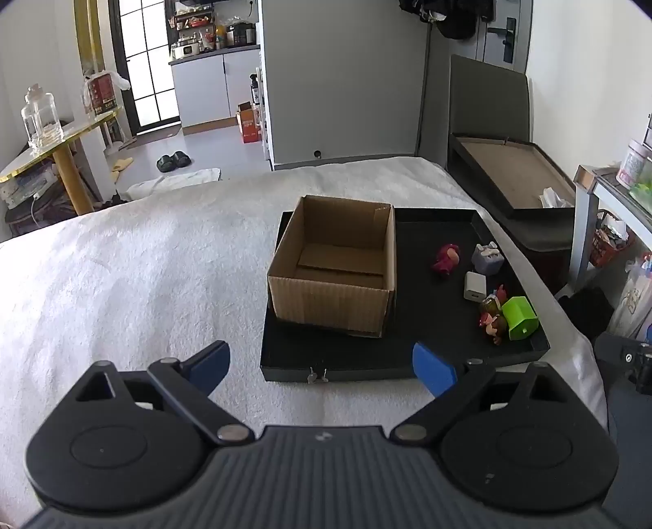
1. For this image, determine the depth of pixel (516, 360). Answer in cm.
About 34 centimetres
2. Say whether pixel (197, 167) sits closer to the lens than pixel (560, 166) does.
No
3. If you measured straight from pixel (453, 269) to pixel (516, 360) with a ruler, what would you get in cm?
About 20 centimetres
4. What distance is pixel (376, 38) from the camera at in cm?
About 121 centimetres
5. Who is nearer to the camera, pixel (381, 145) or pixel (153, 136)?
Pixel (381, 145)
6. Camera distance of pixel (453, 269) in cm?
About 48 centimetres
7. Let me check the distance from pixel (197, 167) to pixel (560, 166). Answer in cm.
About 198 centimetres
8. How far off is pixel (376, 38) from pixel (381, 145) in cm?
About 66 centimetres
